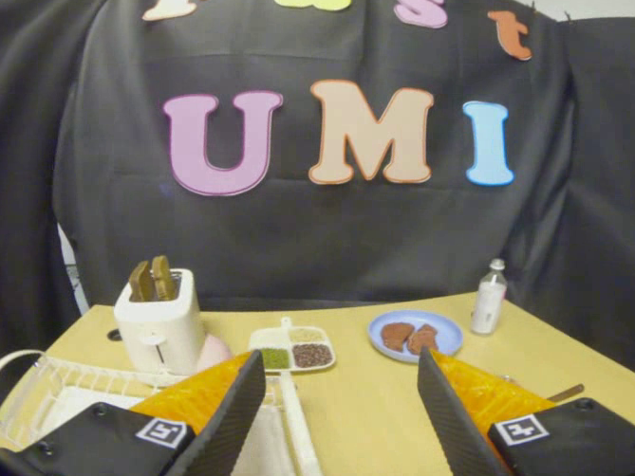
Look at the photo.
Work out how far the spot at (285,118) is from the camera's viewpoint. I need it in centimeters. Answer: 75.2 cm
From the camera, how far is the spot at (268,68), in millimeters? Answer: 700 mm
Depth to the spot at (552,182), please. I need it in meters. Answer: 0.904 m
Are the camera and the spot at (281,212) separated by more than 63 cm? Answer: yes
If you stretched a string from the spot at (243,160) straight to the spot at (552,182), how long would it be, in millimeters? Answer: 1078 mm
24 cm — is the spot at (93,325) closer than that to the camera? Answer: no
